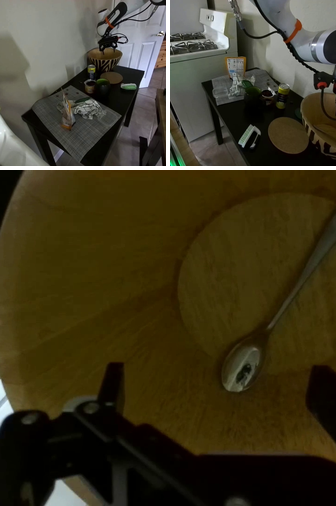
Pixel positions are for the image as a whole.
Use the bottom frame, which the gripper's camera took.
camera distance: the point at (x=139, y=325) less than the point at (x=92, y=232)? no
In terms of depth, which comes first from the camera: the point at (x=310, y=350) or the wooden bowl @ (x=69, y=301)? the wooden bowl @ (x=69, y=301)
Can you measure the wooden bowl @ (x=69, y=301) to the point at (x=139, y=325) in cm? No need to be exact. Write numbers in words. eight centimetres
